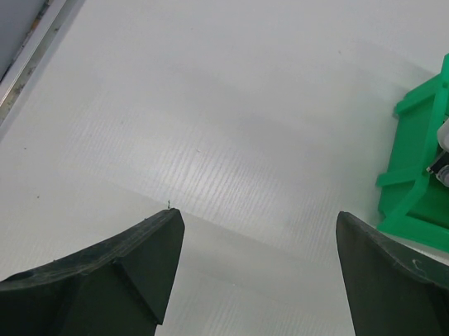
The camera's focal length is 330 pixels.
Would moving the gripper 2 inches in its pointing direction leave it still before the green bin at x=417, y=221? Yep.
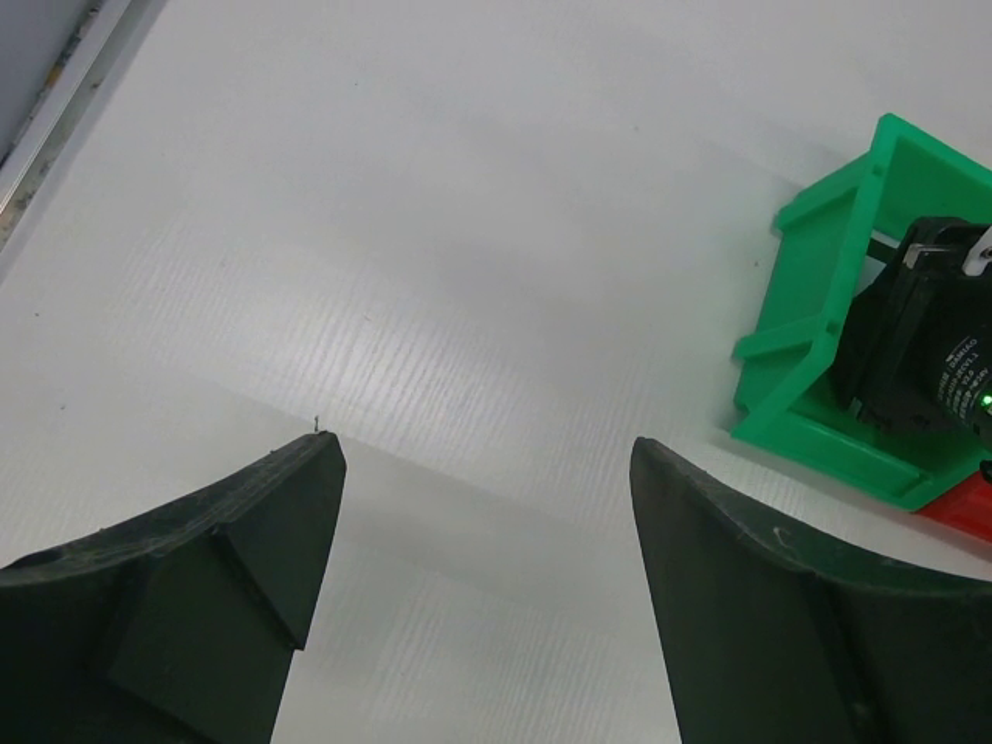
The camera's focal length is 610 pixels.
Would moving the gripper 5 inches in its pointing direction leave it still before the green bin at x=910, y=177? Yep.
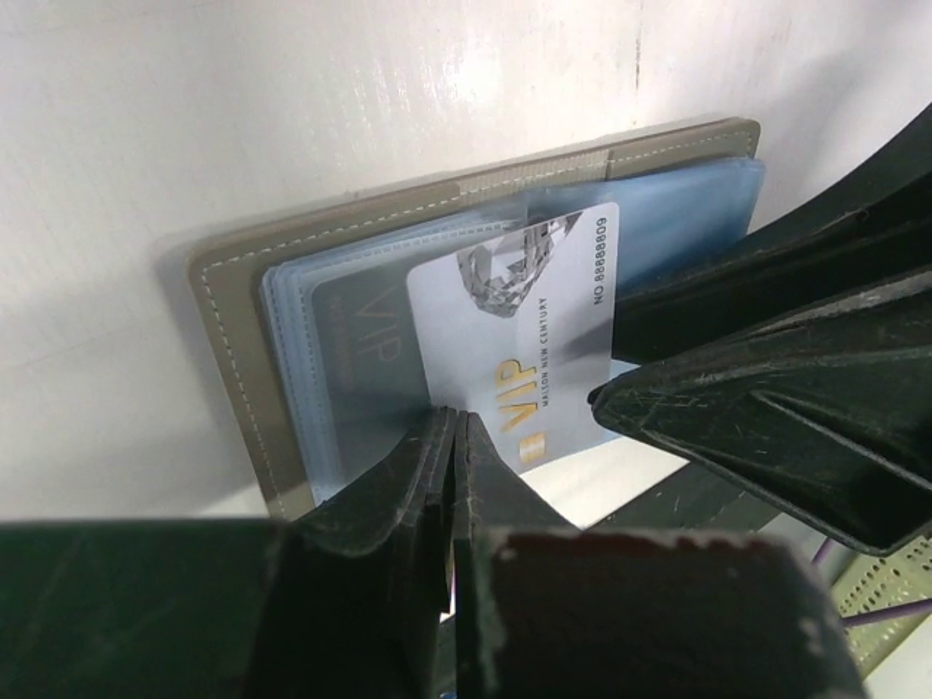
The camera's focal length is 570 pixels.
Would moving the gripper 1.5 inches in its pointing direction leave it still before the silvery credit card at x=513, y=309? Nope.
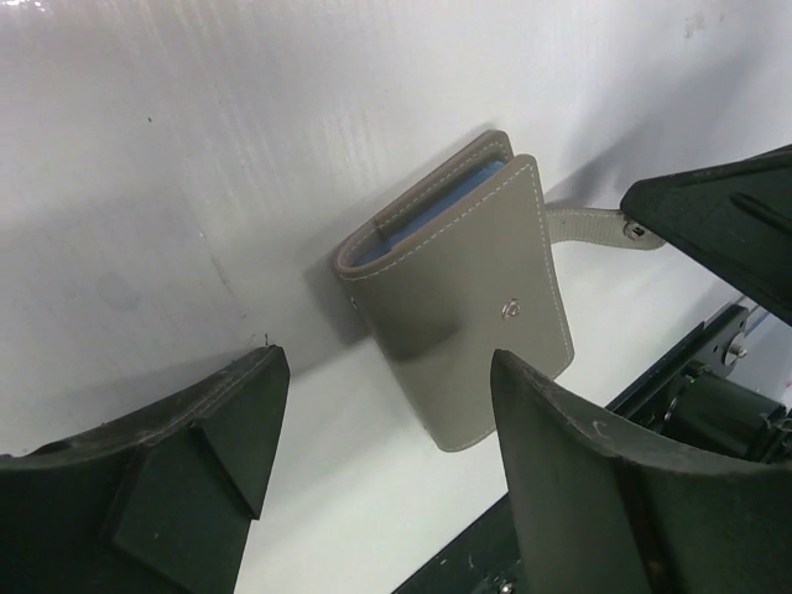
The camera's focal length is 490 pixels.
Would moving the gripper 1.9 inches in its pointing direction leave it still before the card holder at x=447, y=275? Nope.
